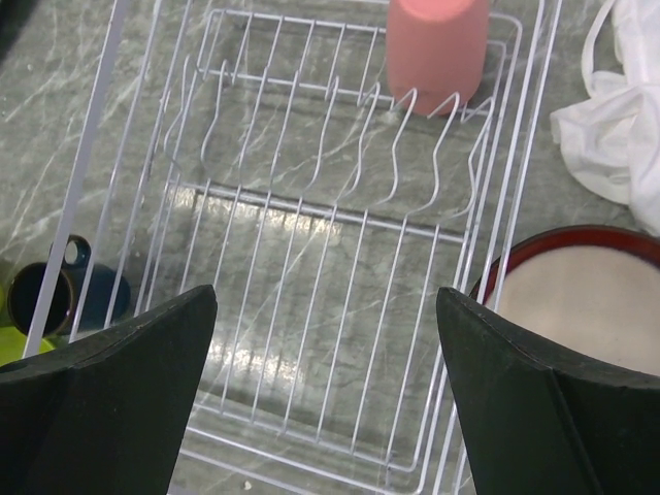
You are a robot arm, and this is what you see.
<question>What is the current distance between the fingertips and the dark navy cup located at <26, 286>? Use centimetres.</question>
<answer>approx. 32.7 centimeters</answer>
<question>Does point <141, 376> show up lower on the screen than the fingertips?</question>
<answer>yes</answer>
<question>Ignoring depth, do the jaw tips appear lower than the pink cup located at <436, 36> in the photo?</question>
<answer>yes</answer>
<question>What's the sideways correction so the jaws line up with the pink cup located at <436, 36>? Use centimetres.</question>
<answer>right: 6.6 centimeters</answer>
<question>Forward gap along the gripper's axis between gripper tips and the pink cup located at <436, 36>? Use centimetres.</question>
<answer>approx. 18.3 centimeters</answer>
